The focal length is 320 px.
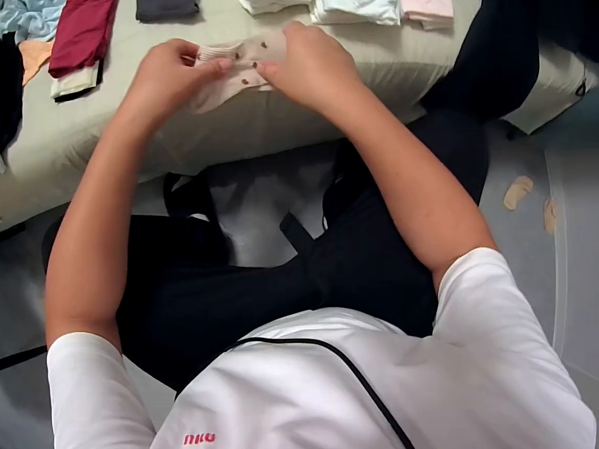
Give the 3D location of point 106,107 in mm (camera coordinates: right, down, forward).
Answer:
(-277, -172, 379)

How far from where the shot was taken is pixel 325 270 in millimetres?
424

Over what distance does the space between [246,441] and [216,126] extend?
1.359ft

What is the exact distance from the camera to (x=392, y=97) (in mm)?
471

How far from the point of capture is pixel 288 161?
1.342 metres

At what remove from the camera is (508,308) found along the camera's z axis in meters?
0.247

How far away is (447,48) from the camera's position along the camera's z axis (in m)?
0.407

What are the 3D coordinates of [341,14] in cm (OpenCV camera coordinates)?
(5.2, -27.2, 34.7)

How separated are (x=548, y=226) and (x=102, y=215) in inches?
53.25

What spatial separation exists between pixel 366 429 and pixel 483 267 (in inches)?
8.05

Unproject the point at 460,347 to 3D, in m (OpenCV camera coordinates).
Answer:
(0.143, 0.108, 0.244)

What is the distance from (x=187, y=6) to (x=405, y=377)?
0.504m

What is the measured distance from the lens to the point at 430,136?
0.421 metres

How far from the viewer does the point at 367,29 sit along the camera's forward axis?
390mm

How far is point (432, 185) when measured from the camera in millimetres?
305

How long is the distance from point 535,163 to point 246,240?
1.063 metres

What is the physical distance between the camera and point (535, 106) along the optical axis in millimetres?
563

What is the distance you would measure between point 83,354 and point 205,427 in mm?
135
